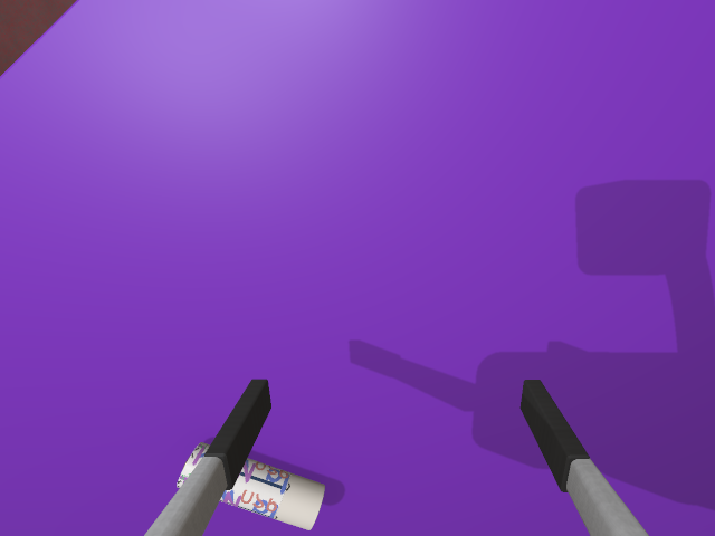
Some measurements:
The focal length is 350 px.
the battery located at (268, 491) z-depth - 7.0 in.
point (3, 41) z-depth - 35.7 in.
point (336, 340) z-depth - 6.5 in.
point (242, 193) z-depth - 5.7 in.
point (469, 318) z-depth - 6.0 in.
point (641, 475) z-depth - 6.7 in.
